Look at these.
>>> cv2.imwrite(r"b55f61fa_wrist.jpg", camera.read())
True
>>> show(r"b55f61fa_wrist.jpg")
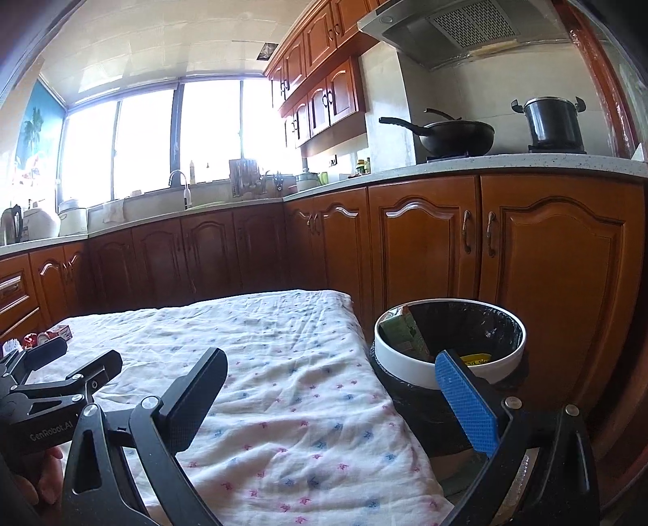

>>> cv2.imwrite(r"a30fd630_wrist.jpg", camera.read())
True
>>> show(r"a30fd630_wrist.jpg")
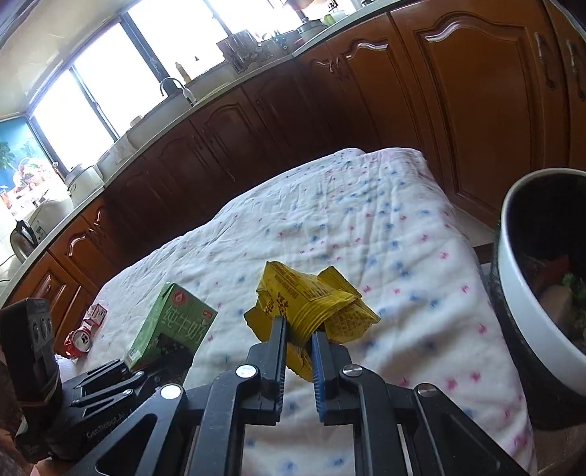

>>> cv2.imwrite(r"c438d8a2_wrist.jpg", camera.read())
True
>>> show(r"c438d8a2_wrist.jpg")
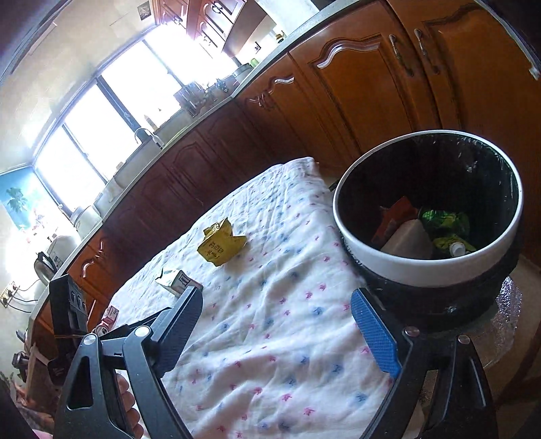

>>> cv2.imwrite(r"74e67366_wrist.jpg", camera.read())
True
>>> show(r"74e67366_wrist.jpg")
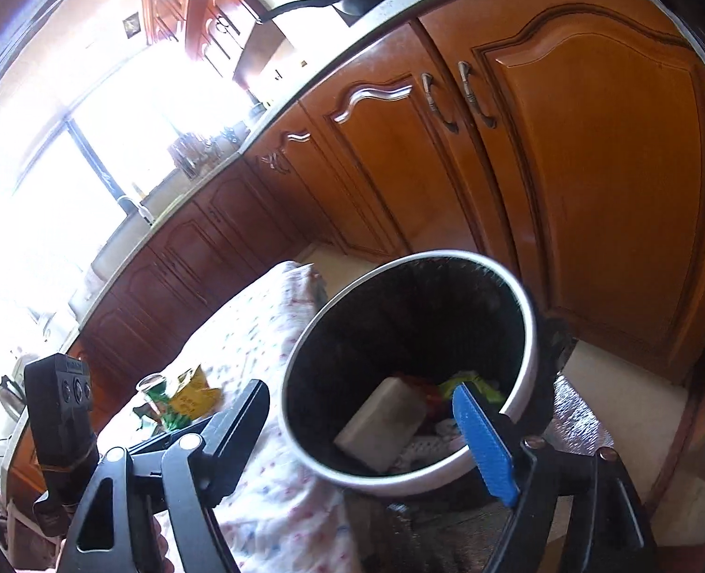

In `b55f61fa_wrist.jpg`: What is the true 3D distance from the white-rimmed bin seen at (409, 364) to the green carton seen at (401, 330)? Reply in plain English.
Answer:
Around 77 millimeters, point to point.
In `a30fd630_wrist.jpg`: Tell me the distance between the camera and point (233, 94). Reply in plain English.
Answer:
It's roughly 1272 millimeters from the lens.
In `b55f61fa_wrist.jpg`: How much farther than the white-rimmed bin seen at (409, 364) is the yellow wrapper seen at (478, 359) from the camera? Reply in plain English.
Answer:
by 71 millimeters
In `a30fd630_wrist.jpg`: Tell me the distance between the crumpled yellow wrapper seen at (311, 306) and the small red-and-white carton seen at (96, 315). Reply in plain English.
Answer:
About 597 millimeters apart.
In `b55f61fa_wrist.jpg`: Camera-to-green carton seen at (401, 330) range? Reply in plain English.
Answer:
306 millimeters, roughly.
